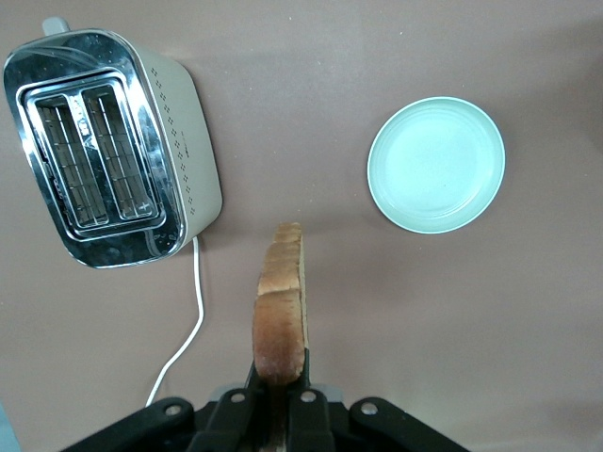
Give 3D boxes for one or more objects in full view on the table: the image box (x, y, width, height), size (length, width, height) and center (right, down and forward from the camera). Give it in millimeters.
- silver toaster: [4, 18, 218, 249]; [268, 156, 186]; [-213, -110, 475] mm
- light blue object: [367, 97, 138, 137]; [196, 194, 16]; [200, -87, 547] mm

